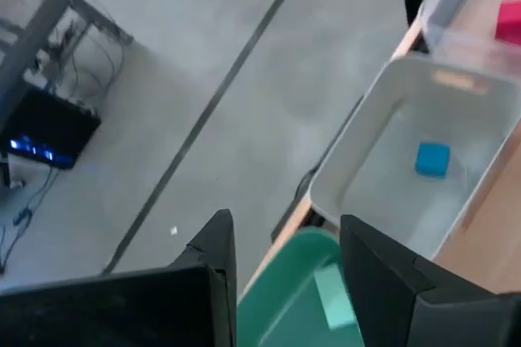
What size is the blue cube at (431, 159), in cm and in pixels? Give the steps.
True size: about 3.5 cm
Edges: (429, 175), (435, 143)
Size in the image = sqrt((435 - 429)^2 + (175 - 143)^2) = 33 px
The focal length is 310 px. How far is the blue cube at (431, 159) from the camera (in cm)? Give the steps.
Depth = focal length * true size / size in the image = 310 * 3.5 / 33 = 32.9 cm
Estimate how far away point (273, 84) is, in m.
1.733
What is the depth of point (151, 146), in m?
2.053
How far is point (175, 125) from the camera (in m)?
2.014
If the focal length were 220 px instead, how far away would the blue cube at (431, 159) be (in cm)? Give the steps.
Depth = focal length * true size / size in the image = 220 * 3.5 / 33 = 23.3 cm
